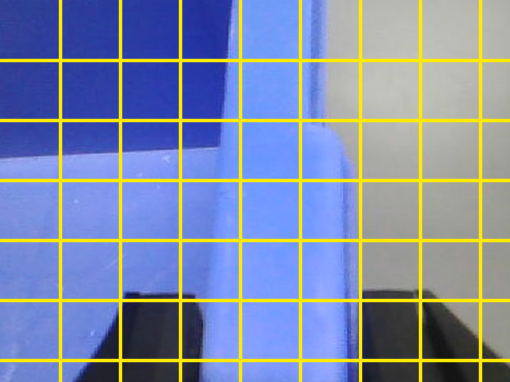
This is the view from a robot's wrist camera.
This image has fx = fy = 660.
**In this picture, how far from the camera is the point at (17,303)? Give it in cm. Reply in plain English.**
The point at (17,303) appears at a camera distance of 30.4cm.

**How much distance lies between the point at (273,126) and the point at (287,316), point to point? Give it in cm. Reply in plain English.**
The Euclidean distance from the point at (273,126) to the point at (287,316) measures 3.6cm.

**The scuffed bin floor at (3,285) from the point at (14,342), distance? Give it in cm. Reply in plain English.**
The point at (14,342) lies at a distance from the scuffed bin floor at (3,285) of about 2.9cm.

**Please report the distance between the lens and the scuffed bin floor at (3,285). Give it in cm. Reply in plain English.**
The estimated depth of the scuffed bin floor at (3,285) from the camera is 31.0cm.

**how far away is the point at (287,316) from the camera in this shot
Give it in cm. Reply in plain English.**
From the lens, the point at (287,316) is about 11.2cm away.

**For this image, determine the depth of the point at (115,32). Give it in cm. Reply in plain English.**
The distance between the lens and the point at (115,32) is 25.0cm.

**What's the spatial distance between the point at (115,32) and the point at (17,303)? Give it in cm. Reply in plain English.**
The distance from the point at (115,32) to the point at (17,303) is 13.5cm.

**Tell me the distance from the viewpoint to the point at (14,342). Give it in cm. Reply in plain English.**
Relative to the camera, the point at (14,342) sits at a depth of 29.6cm.

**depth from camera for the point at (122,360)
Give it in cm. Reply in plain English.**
In camera coordinates, the point at (122,360) has a depth of 9.7cm.

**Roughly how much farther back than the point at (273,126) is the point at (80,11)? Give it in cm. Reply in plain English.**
The depth gap between the point at (273,126) and the farther point at (80,11) is 11.5cm.

